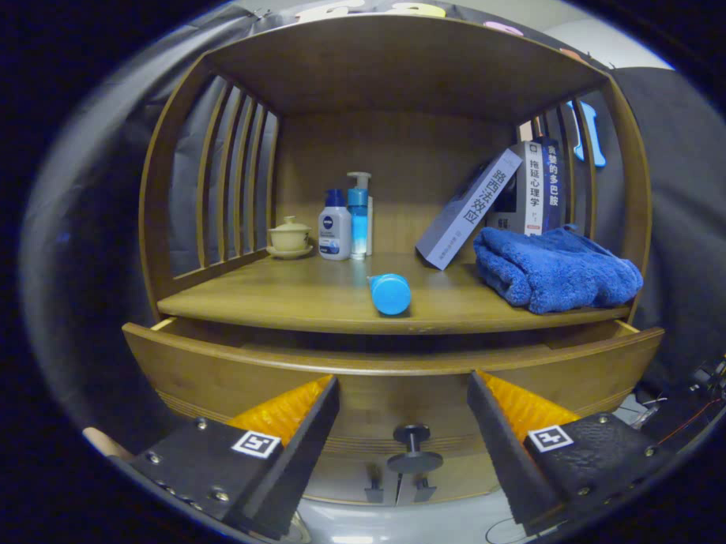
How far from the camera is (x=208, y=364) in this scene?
0.157m

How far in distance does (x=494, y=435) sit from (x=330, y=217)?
1.416 feet

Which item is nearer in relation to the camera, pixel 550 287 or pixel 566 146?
pixel 550 287

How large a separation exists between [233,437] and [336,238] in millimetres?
410

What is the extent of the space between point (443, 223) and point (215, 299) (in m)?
0.376

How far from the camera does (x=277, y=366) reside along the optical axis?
15.1 centimetres

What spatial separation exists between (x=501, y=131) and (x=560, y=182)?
0.266m

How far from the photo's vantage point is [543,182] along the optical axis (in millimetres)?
317

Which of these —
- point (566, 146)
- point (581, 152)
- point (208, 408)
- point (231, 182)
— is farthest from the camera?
point (231, 182)

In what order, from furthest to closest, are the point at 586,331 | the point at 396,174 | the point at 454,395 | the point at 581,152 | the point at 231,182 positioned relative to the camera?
the point at 396,174 > the point at 231,182 > the point at 581,152 > the point at 586,331 > the point at 454,395

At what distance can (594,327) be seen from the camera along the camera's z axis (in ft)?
0.684

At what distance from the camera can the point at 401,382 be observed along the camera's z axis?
0.144 metres

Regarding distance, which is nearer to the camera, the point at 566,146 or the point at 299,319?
the point at 299,319

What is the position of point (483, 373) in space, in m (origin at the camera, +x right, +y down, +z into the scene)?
(0.071, 0.071, 0.133)

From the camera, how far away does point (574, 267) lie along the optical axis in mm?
179

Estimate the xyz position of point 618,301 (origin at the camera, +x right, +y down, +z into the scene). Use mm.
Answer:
(259, 32, 165)

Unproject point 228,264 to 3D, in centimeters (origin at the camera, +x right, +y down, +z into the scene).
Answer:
(-22.0, -1.6, 38.1)

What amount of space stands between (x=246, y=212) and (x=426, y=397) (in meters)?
0.463

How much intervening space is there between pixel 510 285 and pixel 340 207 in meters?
0.326

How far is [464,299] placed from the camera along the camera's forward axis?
0.807 ft

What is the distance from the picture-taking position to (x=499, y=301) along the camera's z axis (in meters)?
0.237

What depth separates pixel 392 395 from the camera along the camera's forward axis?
146 mm

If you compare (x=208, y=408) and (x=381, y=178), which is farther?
(x=381, y=178)
